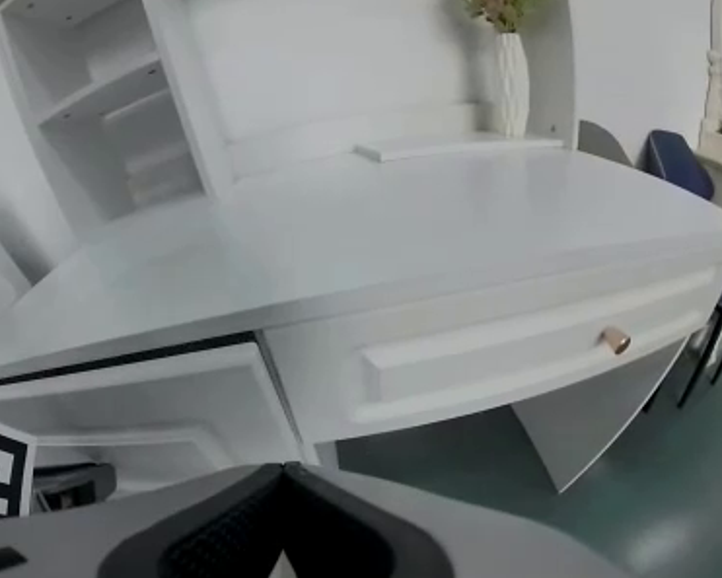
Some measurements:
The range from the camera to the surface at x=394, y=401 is 24.1cm.
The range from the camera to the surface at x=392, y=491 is 8.0cm.
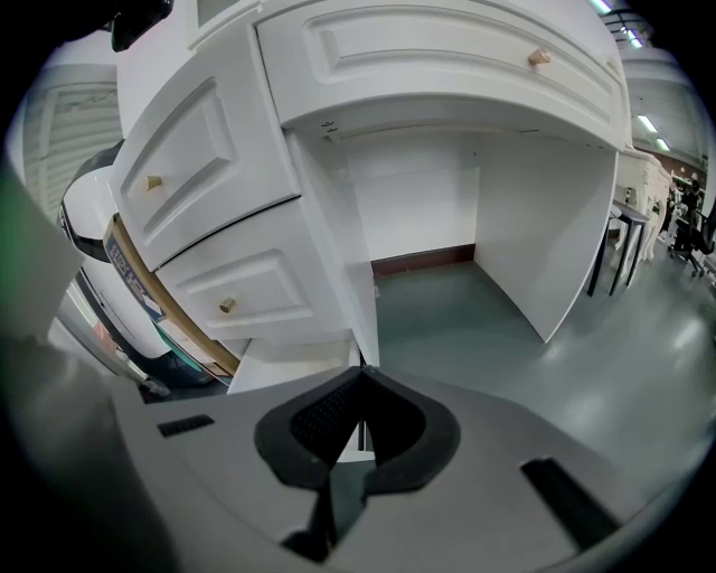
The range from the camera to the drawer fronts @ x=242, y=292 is 24.4cm.
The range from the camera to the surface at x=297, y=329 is 29.6cm.
